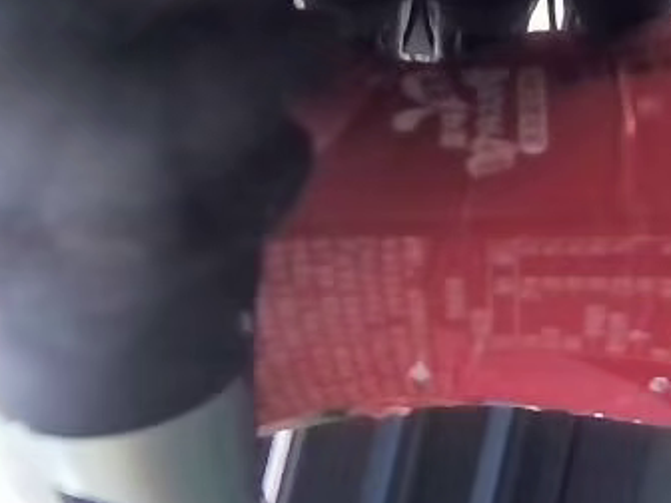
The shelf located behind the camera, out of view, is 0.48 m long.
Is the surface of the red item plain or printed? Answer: Printed.
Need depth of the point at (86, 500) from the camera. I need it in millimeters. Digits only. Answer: 70
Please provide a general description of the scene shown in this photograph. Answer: A red item bearing pale lettering occupies the centre and right of the view. A blurred, dark rounded shape with a pale lower part stands on the left. Dark areas with bluish stripes are visible along the bottom, and dark parts with bright highlights appear at the top.
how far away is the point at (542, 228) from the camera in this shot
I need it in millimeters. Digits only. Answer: 73
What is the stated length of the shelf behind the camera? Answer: The shelf behind the camera is stated to be 0.48 m long.
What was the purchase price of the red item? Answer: The price of the red item cannot be determined from the photograph.
